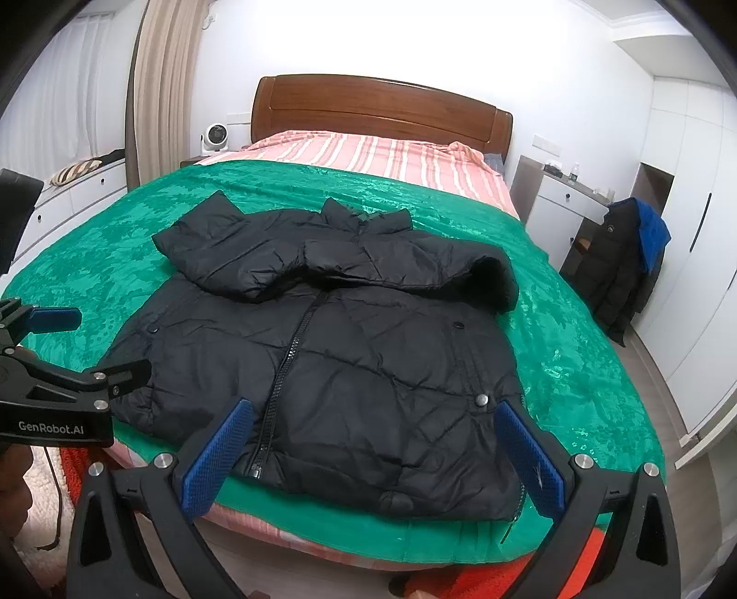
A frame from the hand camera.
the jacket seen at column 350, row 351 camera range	0.29 m
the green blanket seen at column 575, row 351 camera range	0.42 m
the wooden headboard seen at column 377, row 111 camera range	1.56 m
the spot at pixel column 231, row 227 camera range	0.45 m
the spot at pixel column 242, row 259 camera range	0.37 m
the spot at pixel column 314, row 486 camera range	0.20 m
